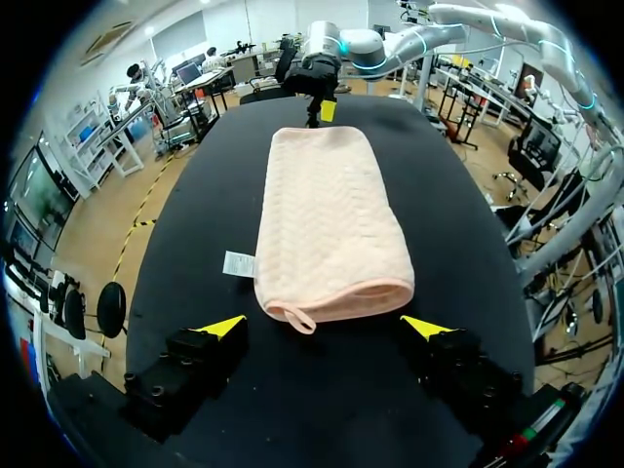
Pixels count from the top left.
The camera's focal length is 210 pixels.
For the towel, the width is 0.17 m.
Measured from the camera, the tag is 0.24 m away.
